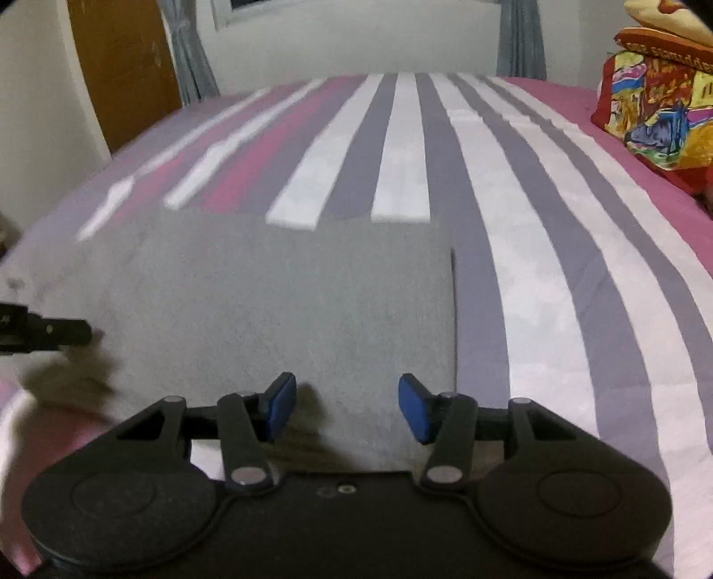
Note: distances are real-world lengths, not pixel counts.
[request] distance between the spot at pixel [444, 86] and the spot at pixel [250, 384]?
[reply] 0.830 m
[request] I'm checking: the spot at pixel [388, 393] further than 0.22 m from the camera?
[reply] no
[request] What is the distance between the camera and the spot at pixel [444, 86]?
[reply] 0.675 m
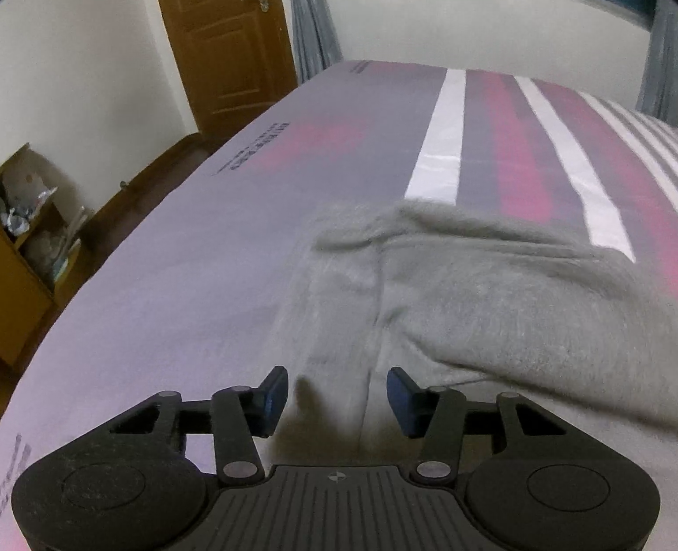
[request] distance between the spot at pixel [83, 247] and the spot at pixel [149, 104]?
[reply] 0.918 m
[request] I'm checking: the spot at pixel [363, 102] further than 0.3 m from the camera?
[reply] yes
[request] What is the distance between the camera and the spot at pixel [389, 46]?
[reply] 1.229 m
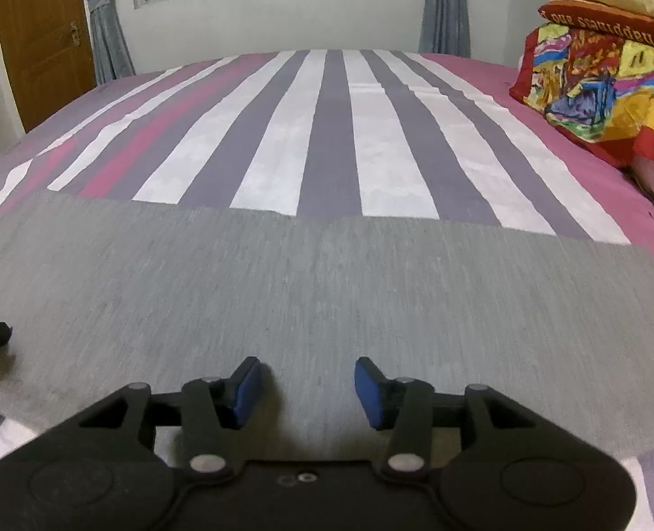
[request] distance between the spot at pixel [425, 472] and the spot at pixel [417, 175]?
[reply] 0.265 m
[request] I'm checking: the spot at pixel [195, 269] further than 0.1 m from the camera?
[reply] yes
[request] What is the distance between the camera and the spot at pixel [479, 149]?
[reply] 0.333 m
